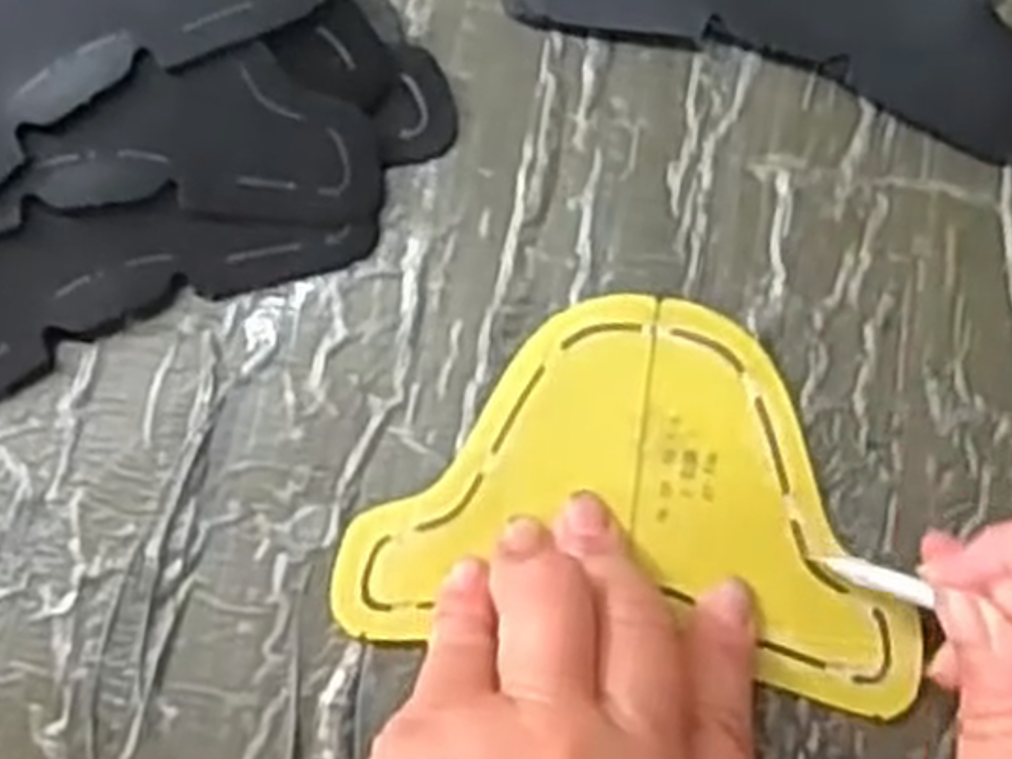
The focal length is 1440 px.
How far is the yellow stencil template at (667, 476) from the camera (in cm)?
35.0
